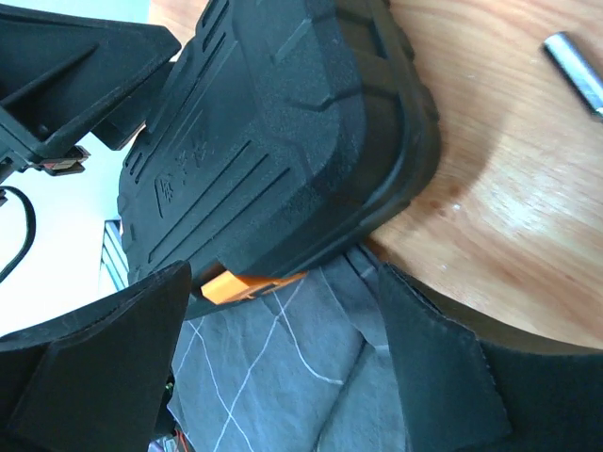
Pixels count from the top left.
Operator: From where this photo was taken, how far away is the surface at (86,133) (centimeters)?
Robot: About 16.6 centimeters from the camera.
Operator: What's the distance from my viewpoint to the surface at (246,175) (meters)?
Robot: 0.160 meters or so.
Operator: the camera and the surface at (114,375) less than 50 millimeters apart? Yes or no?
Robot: no
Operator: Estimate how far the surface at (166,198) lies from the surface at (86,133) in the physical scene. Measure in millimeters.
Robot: 65 millimeters
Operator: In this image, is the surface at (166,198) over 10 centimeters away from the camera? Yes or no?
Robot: yes
